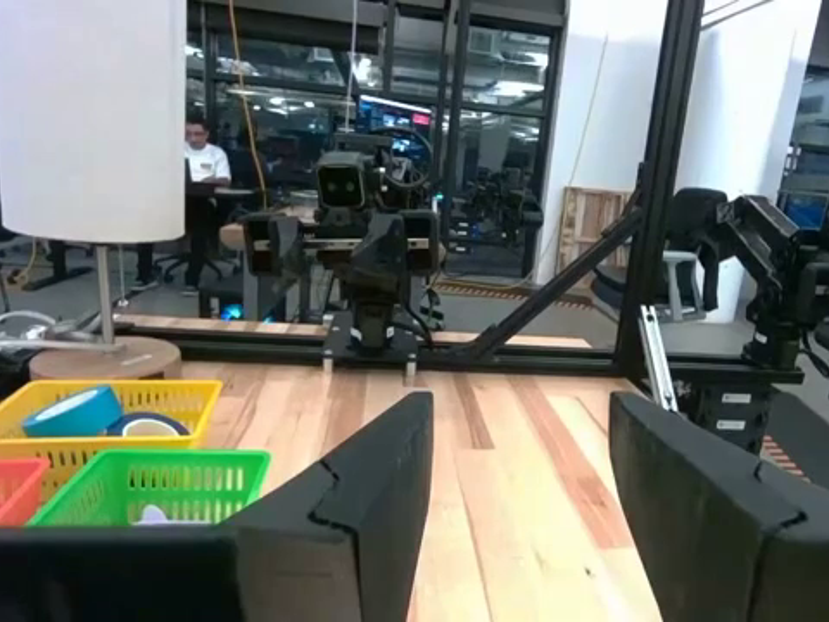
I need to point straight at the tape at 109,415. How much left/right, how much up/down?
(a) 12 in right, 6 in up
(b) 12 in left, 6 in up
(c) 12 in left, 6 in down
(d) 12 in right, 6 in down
c

